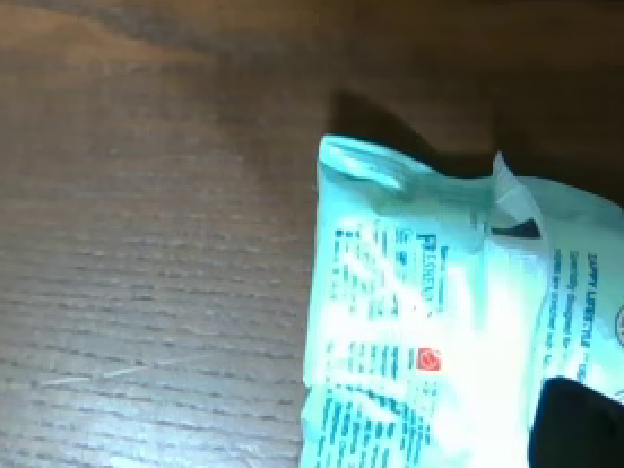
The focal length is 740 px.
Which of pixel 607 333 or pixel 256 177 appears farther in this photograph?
pixel 256 177

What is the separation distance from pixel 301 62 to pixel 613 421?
12.5 centimetres

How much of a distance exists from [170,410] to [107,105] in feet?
0.28

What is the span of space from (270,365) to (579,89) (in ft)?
0.33

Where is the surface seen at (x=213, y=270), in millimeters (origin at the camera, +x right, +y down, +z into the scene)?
(-27, 10, 196)

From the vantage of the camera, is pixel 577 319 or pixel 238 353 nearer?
pixel 577 319

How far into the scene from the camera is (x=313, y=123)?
0.19 metres

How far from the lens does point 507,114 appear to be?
0.19m

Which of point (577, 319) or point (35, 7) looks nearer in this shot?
point (577, 319)

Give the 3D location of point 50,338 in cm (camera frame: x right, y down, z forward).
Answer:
(-7.3, 3.0, 19.8)

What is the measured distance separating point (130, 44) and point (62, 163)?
3.8cm

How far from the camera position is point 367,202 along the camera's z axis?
175 mm

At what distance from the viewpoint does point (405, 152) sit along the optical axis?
192mm

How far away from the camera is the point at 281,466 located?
198 millimetres

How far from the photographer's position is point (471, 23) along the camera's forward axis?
0.623 feet

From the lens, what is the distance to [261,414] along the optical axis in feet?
0.65

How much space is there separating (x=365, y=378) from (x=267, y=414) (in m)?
0.03

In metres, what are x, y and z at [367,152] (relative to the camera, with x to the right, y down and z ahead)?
(0.012, -0.019, 0.178)

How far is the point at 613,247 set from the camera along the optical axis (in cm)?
16.6

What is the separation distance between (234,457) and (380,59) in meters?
0.11

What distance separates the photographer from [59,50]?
19.3 centimetres
